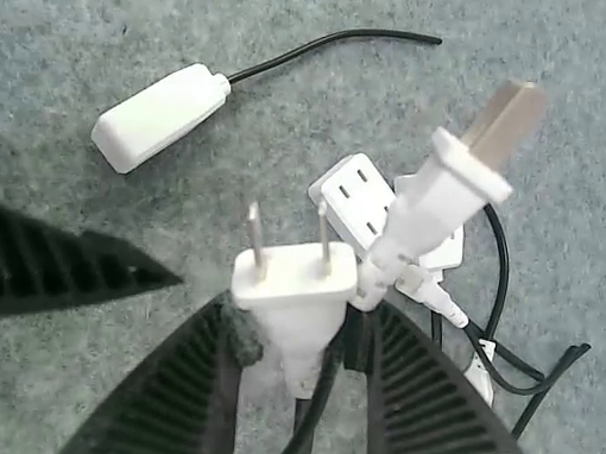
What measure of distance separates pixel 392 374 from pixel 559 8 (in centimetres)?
32.0

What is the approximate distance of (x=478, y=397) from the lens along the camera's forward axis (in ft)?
0.298

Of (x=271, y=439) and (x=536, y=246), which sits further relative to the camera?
(x=536, y=246)

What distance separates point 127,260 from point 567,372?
1.038 ft

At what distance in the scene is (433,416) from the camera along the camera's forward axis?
0.287 ft

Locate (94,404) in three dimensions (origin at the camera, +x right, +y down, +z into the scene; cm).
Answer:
(-8.2, 7.0, 21.9)

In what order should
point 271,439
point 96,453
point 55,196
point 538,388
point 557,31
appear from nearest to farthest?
1. point 96,453
2. point 55,196
3. point 271,439
4. point 538,388
5. point 557,31

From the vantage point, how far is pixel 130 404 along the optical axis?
0.091 metres

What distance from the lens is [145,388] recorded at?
95 millimetres

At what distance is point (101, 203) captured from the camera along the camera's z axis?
222mm

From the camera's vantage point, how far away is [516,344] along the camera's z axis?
0.999 feet

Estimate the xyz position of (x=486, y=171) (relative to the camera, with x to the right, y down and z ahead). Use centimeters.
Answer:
(2.8, -0.8, 8.0)

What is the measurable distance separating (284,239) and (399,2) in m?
0.143

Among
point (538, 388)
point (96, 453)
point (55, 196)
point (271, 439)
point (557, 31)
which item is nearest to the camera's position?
point (96, 453)

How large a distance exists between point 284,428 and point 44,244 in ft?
0.655

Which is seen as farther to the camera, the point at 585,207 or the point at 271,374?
the point at 585,207

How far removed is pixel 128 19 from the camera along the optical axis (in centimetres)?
22.9

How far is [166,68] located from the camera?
0.767ft

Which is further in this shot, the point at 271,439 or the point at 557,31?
the point at 557,31

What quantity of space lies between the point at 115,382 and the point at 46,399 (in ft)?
0.081

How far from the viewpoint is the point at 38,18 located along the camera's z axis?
216 mm

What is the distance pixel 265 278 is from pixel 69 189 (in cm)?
14.6

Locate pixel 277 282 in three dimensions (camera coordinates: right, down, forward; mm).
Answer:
(-5, 10, 101)
